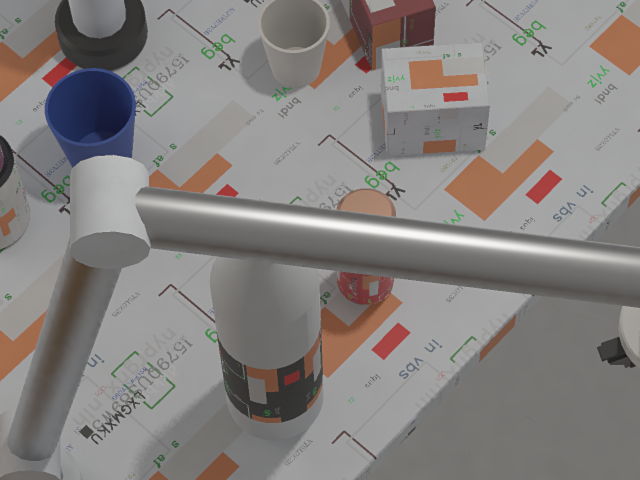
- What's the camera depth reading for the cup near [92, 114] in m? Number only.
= 1.92
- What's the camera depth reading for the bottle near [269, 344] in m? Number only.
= 1.62
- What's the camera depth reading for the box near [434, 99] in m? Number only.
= 1.87
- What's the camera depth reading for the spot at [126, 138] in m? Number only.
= 1.86
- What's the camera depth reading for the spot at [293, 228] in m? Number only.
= 1.32
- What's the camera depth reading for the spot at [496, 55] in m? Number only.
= 1.98
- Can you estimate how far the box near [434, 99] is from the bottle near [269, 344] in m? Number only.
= 0.36
